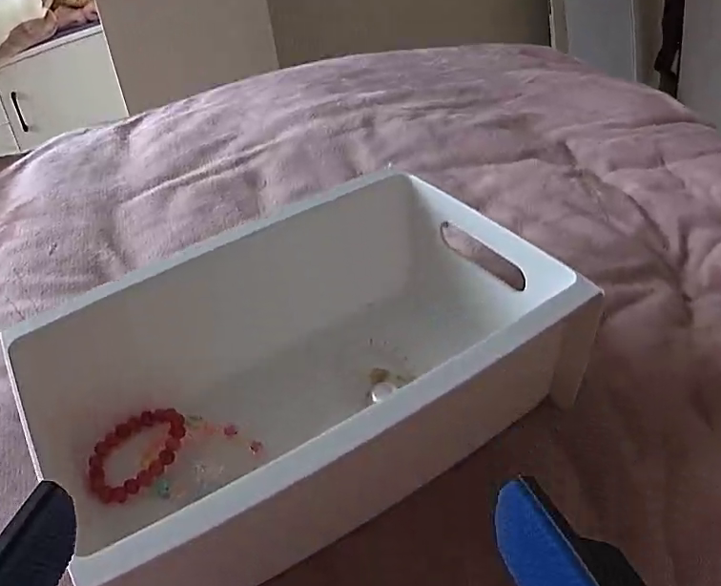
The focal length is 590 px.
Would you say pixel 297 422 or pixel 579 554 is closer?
pixel 579 554

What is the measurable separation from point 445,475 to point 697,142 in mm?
517

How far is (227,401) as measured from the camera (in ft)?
1.258

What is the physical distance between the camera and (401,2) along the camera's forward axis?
56.65 inches

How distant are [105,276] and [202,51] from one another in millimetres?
962

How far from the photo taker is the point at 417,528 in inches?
12.02

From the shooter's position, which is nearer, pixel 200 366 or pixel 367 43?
pixel 200 366

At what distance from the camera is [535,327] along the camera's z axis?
283mm

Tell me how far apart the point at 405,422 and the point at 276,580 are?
4.70 inches

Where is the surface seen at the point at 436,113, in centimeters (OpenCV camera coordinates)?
(9.6, -21.9, 69.2)

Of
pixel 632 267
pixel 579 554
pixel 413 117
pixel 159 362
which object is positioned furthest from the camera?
pixel 413 117

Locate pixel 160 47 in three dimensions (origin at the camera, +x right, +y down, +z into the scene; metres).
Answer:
(-0.447, -0.582, 1.227)

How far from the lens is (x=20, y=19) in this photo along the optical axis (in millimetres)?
1302

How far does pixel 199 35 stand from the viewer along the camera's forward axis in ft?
4.100

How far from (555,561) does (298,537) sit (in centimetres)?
20.2

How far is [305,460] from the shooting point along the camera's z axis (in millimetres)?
227

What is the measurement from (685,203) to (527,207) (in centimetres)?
16.6

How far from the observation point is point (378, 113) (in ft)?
2.283

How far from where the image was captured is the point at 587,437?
340mm

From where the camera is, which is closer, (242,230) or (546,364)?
(546,364)

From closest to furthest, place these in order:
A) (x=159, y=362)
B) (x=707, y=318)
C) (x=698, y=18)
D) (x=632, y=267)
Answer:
(x=159, y=362) < (x=707, y=318) < (x=632, y=267) < (x=698, y=18)

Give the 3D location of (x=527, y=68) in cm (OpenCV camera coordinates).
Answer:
(26.2, -34.1, 82.5)

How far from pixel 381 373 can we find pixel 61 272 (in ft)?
1.044
